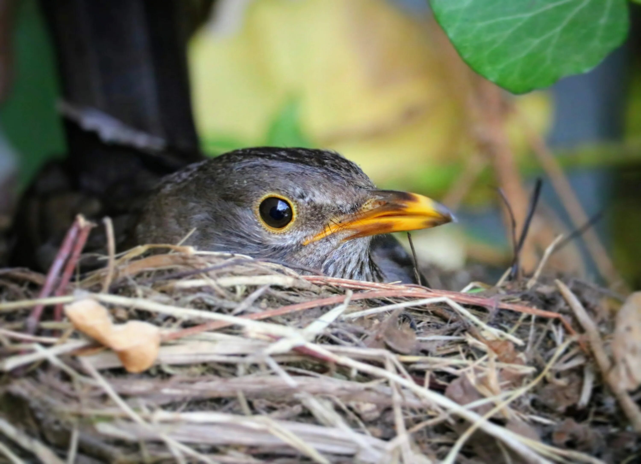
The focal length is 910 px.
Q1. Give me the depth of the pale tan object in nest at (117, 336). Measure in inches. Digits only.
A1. 5.8

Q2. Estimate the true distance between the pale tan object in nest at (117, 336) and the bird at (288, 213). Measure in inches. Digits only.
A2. 1.9

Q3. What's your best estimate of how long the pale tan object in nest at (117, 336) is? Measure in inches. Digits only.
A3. 0.7

